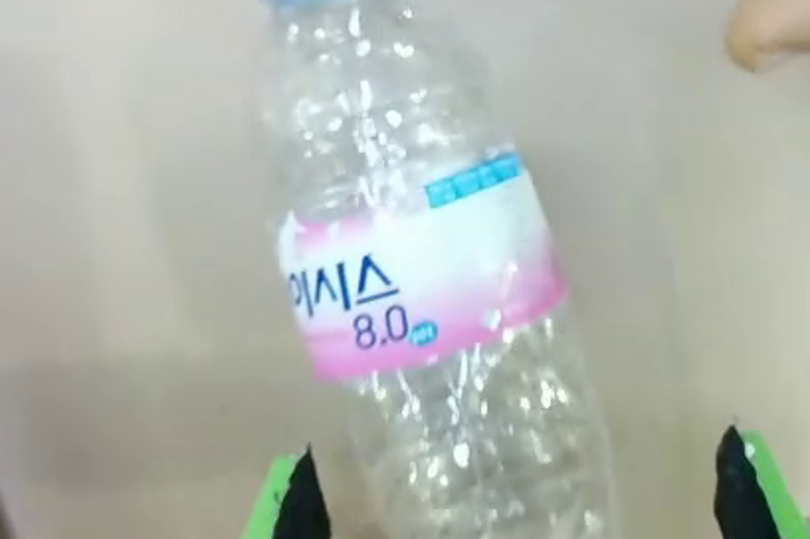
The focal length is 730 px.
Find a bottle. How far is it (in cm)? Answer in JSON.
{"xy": [424, 280], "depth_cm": 13.0}
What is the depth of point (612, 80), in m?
0.182
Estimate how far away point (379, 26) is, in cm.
13.6
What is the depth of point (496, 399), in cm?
14.1
